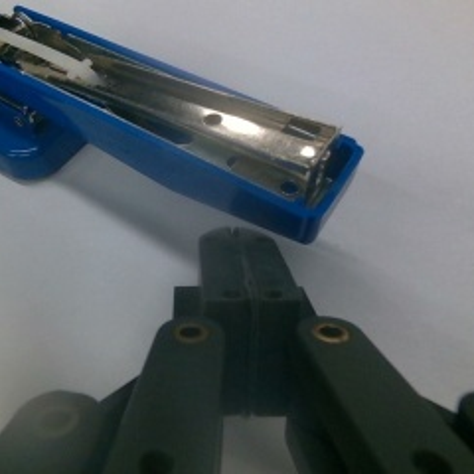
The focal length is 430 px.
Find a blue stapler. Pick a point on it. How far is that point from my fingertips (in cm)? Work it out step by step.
Where the fingertips would meet: pixel (228, 261), depth ≈ 11.2 cm
Blue stapler: pixel (24, 89), depth ≈ 11.8 cm
Ahead = object depth − fingertip depth = 11.8 − 11.2 = 0.6 cm
Right of the fingertips ≈ -5.6 cm
Down from the fingertips ≈ -4.7 cm
Straight-line distance = √(ahead² + right² + down²) = √(0.6² + (-5.6)² + (-4.7)²) = 7.3 cm
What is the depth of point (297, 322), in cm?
7.5
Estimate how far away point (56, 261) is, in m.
0.12
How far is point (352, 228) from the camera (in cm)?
12.4
